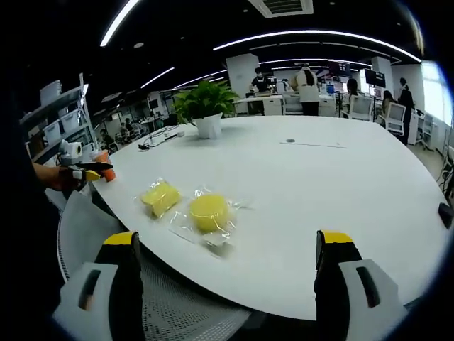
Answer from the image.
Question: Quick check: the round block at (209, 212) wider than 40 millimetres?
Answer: yes

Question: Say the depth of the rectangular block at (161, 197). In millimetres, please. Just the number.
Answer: 344

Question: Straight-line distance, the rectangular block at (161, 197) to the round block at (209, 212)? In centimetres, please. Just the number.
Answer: 15.2

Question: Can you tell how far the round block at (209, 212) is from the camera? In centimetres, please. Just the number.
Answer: 27.0

